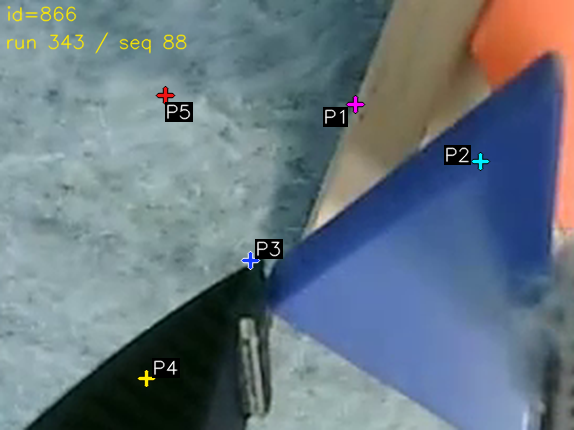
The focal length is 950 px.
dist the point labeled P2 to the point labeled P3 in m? Around 0.070 m, point to point.
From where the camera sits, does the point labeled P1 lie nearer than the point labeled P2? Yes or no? No
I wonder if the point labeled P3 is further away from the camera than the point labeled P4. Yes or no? Yes
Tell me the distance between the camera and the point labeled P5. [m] Around 0.141 m.
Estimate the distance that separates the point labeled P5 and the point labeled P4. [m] It's about 0.049 m.
